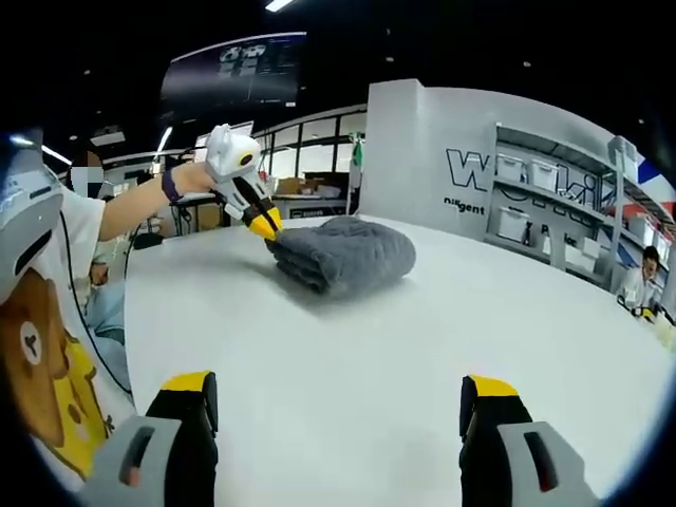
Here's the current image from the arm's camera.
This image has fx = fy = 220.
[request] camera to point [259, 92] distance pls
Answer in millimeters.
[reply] 536 mm.
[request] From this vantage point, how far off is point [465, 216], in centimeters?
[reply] 213.4 cm.
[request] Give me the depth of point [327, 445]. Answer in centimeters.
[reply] 10.9 cm.
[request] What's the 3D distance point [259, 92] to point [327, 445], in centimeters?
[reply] 87.6 cm.
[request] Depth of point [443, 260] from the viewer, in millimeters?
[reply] 527 mm.
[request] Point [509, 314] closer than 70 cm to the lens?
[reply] Yes.
